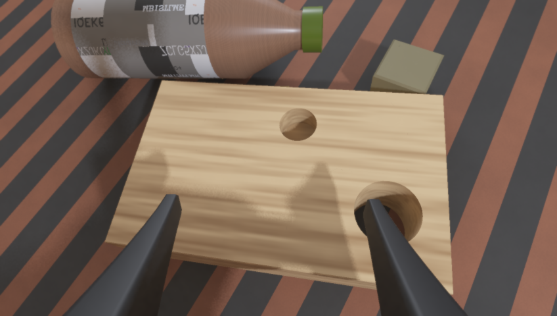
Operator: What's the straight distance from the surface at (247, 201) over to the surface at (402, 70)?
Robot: 127 mm
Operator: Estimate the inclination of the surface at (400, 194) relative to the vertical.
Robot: 0°
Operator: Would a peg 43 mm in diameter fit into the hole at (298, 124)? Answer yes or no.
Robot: No
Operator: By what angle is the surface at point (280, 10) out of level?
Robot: 29°
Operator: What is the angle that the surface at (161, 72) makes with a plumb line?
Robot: 11°
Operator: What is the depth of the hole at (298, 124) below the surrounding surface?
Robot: 17 mm
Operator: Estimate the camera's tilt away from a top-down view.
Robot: 26°
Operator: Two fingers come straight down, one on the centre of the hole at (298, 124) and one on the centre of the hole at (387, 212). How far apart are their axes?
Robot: 69 mm
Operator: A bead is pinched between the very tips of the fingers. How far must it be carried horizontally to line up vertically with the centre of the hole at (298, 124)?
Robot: 59 mm
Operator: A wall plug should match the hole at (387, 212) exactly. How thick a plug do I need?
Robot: 33 mm
